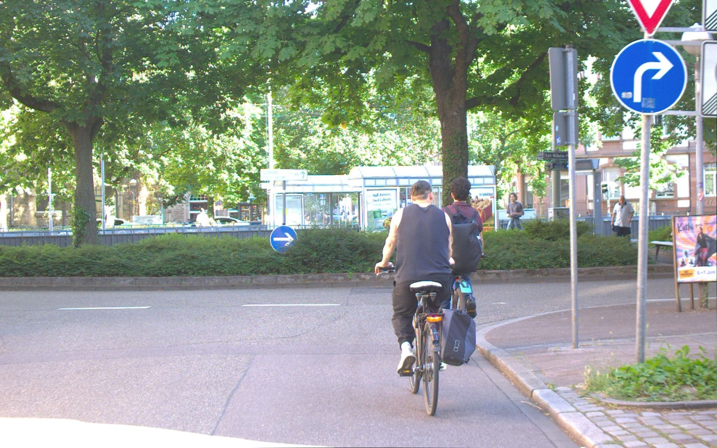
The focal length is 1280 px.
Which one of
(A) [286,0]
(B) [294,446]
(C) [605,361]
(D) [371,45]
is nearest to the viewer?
(B) [294,446]

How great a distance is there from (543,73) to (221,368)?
19264 millimetres

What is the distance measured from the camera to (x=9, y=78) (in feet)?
110

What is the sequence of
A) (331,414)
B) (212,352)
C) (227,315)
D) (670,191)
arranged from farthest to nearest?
(670,191) > (227,315) > (212,352) > (331,414)

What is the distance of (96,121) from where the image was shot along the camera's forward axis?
2933 cm

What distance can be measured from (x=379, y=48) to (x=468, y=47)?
2756mm

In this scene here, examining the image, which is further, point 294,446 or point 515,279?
point 515,279

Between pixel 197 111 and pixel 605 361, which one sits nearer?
pixel 605 361

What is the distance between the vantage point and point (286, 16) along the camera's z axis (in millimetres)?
25541

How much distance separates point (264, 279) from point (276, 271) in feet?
1.69

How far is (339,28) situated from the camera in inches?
1105

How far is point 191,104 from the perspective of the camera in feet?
108

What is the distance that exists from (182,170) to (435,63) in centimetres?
3862

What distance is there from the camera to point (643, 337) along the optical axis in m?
13.9

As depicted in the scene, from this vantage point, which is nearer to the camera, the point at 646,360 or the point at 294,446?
the point at 294,446

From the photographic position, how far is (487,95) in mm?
33202

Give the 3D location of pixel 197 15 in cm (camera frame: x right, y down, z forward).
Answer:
(-340, -434, 2746)

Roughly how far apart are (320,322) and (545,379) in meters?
6.03

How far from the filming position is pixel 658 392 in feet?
31.7

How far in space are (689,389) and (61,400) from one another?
5023mm

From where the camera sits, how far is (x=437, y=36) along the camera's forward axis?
28.1 m

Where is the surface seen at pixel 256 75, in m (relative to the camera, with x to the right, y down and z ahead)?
(-2.37, -3.40, 30.48)

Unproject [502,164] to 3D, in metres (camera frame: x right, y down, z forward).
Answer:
(6.42, -2.37, 55.93)
